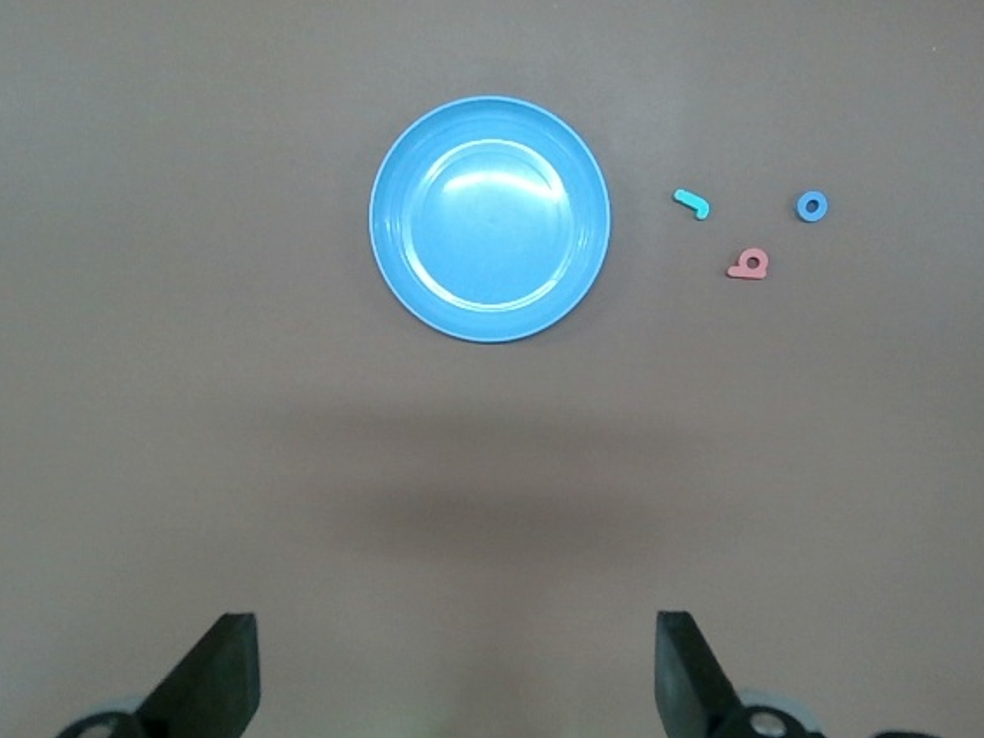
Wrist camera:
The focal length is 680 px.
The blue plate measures 0.197 meters across.
